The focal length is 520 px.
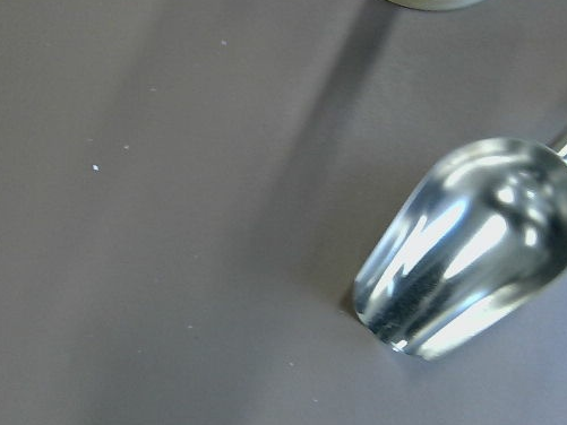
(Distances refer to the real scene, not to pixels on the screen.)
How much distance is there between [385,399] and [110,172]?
0.225 metres

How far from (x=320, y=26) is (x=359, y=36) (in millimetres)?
27

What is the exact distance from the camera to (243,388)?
318mm

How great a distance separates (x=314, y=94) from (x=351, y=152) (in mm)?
47

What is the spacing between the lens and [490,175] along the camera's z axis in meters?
0.313

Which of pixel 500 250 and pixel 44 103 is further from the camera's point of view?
pixel 44 103

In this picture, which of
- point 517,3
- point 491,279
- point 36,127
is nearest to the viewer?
point 491,279

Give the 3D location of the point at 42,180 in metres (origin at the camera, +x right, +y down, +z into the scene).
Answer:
(-0.153, -0.021, 0.334)

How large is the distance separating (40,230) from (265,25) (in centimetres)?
20.0

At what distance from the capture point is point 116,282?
325 millimetres

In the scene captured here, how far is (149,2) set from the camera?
0.358 meters

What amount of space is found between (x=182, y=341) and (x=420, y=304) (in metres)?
0.147

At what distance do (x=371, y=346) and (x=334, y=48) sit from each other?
201 millimetres

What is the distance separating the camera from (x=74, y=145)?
33.9 centimetres

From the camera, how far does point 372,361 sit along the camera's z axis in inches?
12.79

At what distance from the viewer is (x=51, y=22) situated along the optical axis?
0.352m

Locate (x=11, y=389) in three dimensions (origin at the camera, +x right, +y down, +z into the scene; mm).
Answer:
(-162, 106, 311)

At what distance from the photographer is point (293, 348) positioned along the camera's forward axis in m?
0.324

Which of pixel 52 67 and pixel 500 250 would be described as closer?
pixel 500 250

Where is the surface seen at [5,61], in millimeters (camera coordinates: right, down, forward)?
(-184, -100, 346)

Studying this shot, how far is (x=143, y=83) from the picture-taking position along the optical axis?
0.348m

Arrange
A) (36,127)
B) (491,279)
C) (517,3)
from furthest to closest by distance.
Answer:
(517,3)
(36,127)
(491,279)

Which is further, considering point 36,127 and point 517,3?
point 517,3
